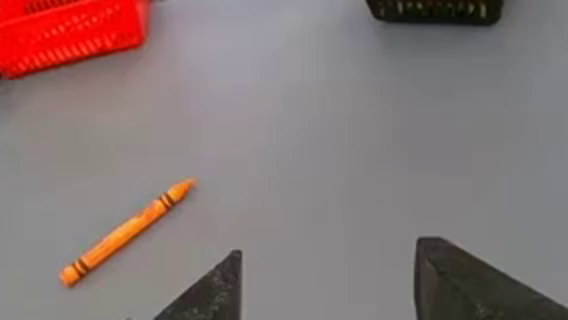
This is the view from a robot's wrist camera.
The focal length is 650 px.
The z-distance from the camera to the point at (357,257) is 0.32 m.
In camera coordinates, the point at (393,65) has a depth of 0.43 m.
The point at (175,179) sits 0.39 m from the camera.
